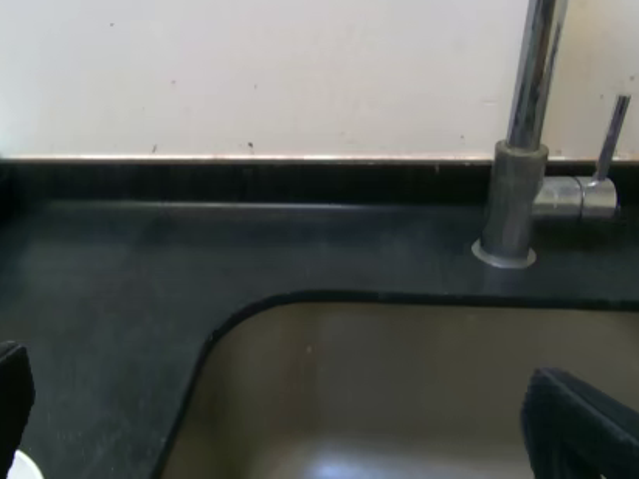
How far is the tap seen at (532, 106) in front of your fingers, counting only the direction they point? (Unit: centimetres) The tap seen at (532, 106): 28.5 centimetres.
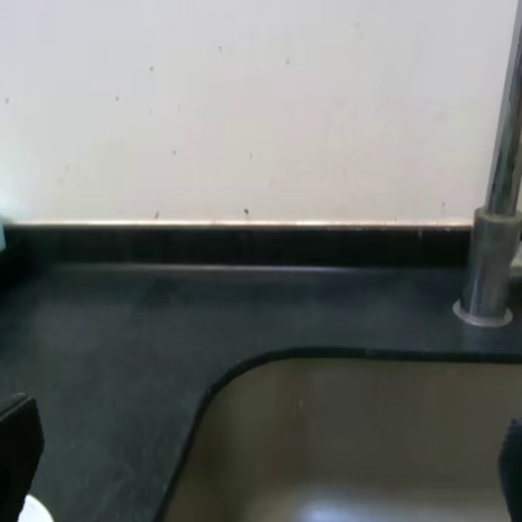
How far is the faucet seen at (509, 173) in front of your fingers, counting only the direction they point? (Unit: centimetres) The faucet seen at (509, 173): 28.5 centimetres.
